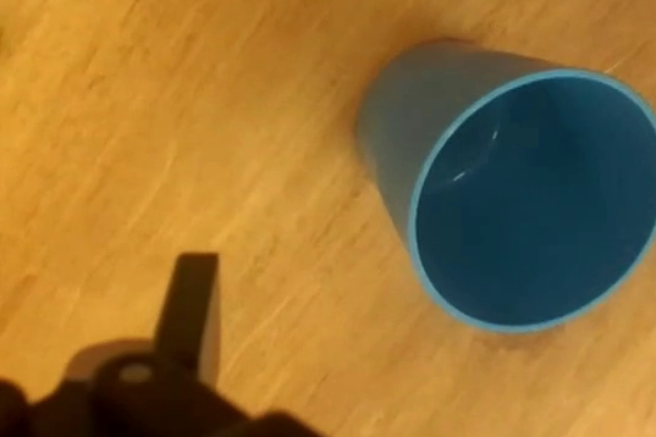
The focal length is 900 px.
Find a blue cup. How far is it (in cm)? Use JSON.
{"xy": [514, 154], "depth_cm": 31.8}
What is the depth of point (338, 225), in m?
0.33
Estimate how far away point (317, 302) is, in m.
0.34
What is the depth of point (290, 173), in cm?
31.9
